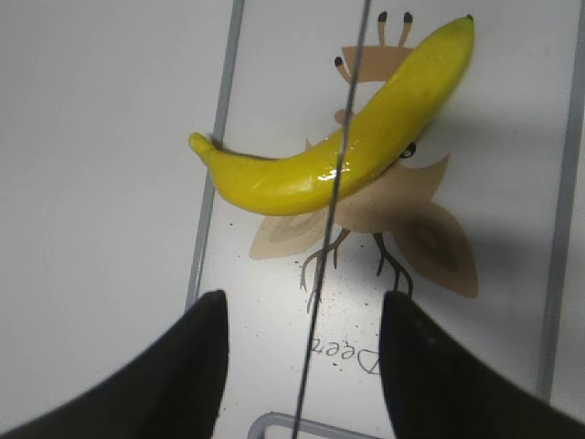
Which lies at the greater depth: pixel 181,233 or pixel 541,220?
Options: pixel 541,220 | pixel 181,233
pixel 181,233
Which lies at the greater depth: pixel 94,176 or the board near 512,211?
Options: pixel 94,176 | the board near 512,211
pixel 94,176
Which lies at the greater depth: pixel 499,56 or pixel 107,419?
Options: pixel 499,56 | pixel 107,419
pixel 499,56
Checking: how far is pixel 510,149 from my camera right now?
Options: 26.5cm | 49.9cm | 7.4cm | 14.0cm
26.5cm
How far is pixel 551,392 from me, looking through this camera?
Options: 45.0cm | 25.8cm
25.8cm
